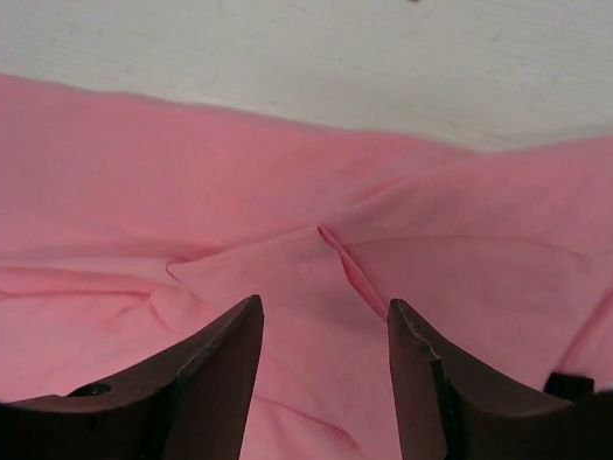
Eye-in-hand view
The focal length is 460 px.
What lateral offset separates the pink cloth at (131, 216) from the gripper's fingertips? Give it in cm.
left by 11.6 cm

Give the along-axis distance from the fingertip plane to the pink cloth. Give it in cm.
10.1 cm

